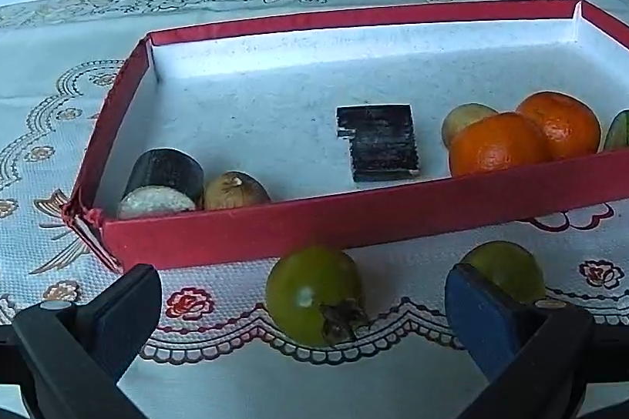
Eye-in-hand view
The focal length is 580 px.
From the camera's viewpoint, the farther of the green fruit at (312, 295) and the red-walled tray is the red-walled tray.
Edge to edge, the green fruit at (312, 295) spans 3 cm.
